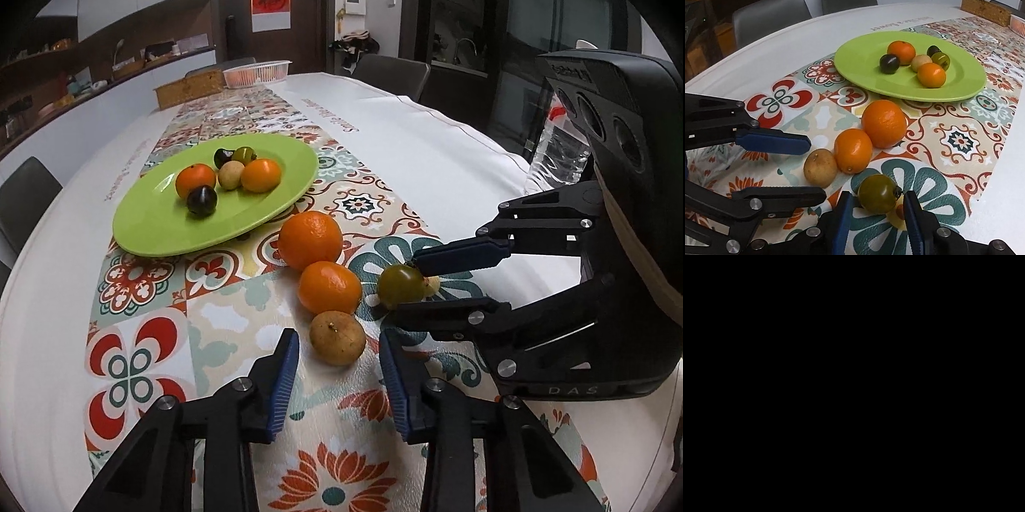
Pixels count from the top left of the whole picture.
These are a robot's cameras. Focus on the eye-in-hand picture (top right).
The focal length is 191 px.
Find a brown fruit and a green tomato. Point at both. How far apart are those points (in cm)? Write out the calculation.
Brown fruit: pixel (820, 168), depth ~ 13.0 cm
Green tomato: pixel (877, 193), depth ~ 11.9 cm
Difference in the image plane ~ 4.3 cm
Depth difference = 13.0 - 11.9 = 1.1 cm
Distance = sqrt(difference in the image plane**2 + depth difference**2) = sqrt(4.3**2 + 1.1**2) = 4.4 cm
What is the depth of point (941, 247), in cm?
7.0
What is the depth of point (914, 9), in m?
0.600
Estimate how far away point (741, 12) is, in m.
0.535
